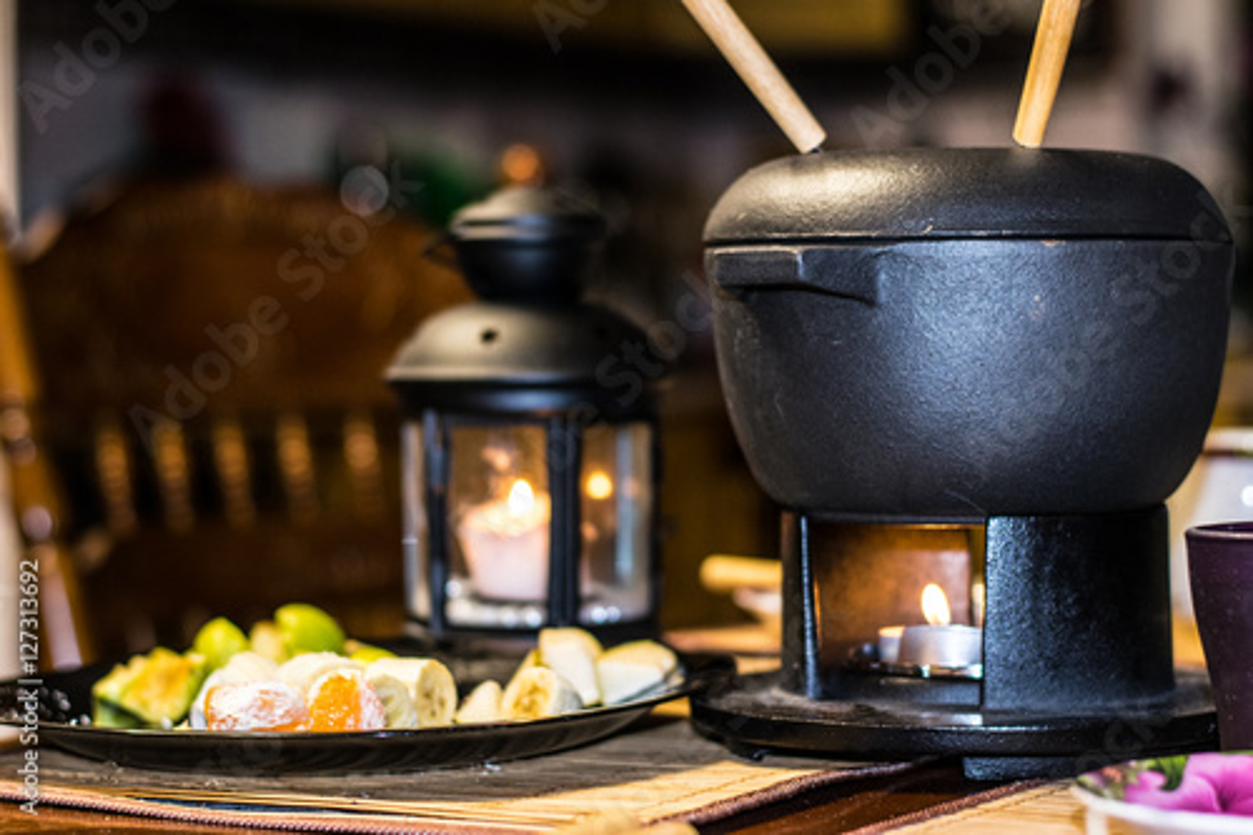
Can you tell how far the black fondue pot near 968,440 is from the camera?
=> 103.1 cm
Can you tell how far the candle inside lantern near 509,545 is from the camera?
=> 125.9 cm
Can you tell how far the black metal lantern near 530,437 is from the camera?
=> 127.0 cm
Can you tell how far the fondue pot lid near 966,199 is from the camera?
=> 101.9 cm
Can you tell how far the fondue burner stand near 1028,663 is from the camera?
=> 104.4 cm
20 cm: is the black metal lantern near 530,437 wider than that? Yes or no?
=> no
